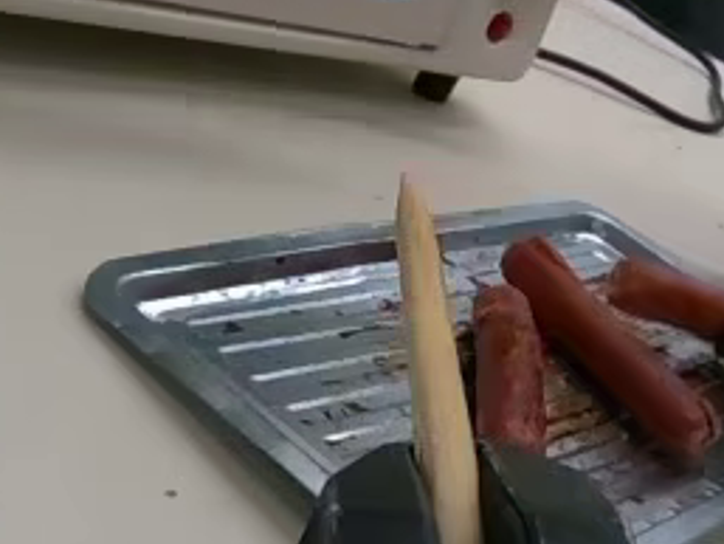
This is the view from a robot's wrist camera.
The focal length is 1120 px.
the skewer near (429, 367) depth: 113mm
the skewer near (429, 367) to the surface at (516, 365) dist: 169mm
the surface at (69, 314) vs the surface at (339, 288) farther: the surface at (339, 288)
